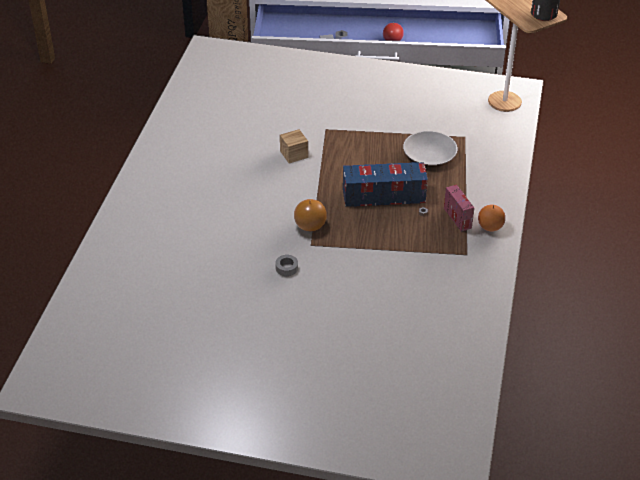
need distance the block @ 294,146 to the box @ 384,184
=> 1 ft
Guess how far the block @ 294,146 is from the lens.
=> 9 ft
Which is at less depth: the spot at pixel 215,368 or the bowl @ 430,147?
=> the spot at pixel 215,368
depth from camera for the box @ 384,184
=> 9 ft
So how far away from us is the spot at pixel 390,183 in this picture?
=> 9 ft
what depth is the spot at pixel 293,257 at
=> 9 ft
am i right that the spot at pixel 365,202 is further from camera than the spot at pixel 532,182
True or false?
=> false
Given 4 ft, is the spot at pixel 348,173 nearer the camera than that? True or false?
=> false
